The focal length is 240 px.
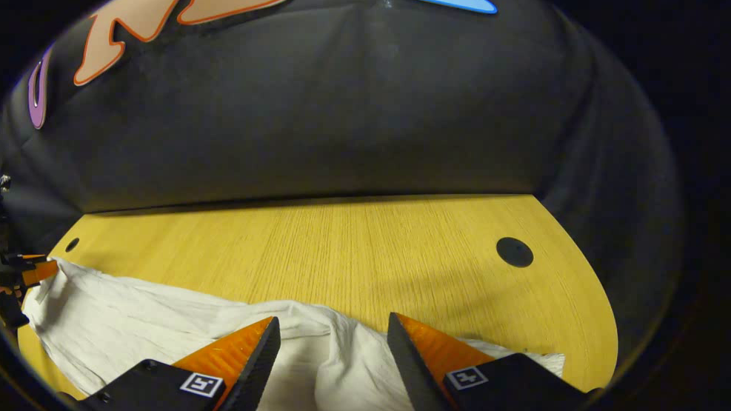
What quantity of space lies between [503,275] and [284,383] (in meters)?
0.257

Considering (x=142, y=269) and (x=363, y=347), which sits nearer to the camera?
(x=363, y=347)

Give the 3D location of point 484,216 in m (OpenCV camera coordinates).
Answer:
(0.185, 0.016, 0.335)

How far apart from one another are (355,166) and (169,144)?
282 mm

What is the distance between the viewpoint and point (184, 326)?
0.150 m

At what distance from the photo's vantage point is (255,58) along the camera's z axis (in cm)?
20.9

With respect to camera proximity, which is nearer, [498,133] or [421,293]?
[421,293]

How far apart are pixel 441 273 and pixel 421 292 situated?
0.037 metres

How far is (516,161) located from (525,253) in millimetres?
177

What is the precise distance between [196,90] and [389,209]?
0.333 metres

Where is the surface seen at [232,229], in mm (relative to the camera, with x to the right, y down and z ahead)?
(-190, 37, 304)

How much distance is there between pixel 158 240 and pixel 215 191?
0.139 metres

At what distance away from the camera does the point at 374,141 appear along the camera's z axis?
0.981 feet

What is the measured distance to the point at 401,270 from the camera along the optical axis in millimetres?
246

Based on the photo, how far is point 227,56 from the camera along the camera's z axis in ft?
0.650

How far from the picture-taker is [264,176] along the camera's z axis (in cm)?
31.3

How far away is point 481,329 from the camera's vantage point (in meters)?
0.176

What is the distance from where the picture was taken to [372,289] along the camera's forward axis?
22.3 centimetres

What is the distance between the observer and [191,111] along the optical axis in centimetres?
23.1

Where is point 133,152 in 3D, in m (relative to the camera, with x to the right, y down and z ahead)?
(-0.368, -0.114, 0.237)
